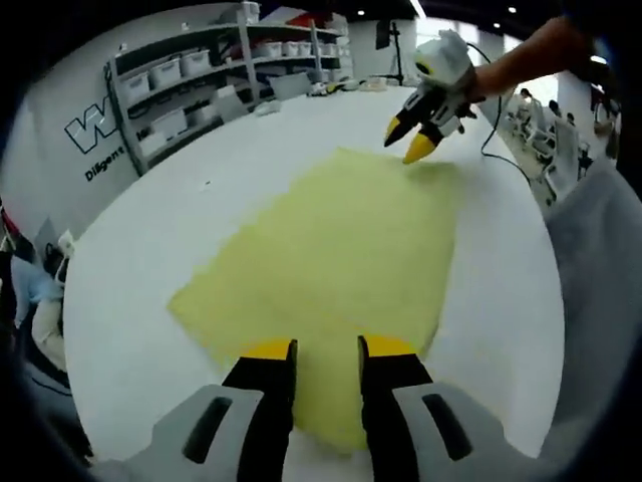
greater camera distance (point (233,78), point (424,248)): Point (233,78).
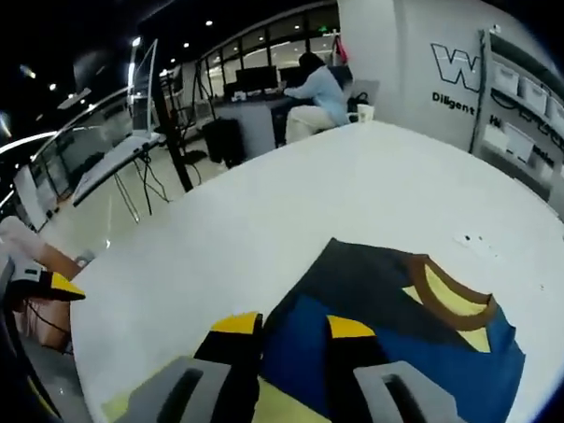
greater camera distance (point (276,166), the brown collar at (451,298)): Point (276,166).
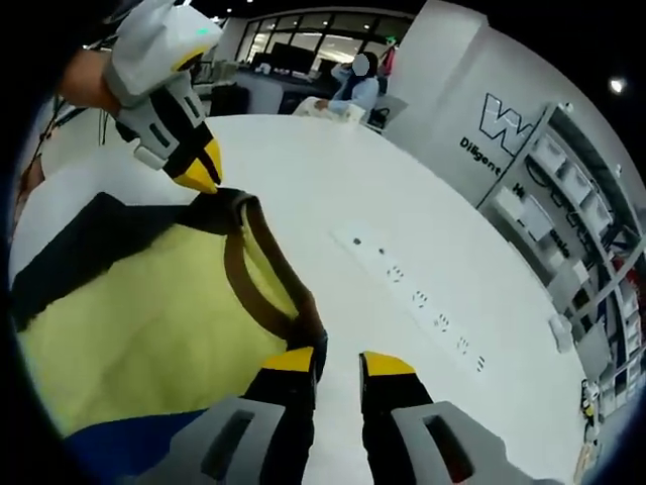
greater camera distance (point (211,275), point (514,314)): Point (514,314).
